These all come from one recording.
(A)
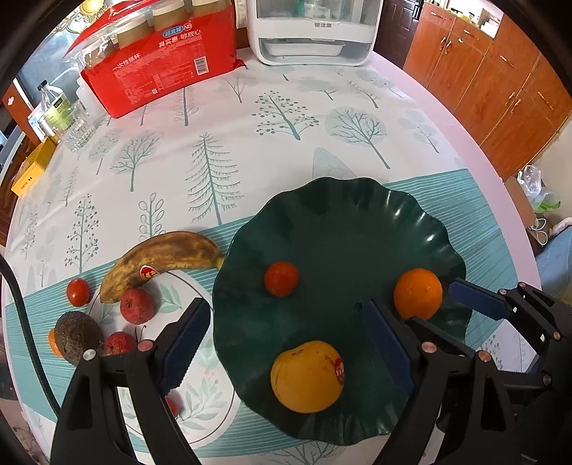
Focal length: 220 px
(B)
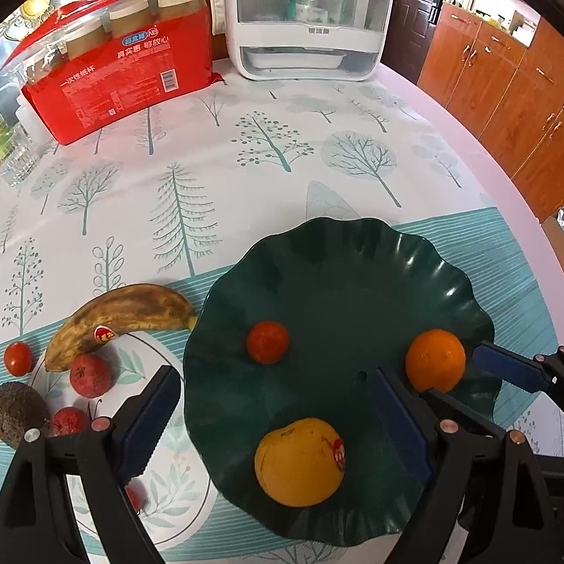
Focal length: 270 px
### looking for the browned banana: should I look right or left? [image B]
Left.

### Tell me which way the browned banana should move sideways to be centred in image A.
Right.

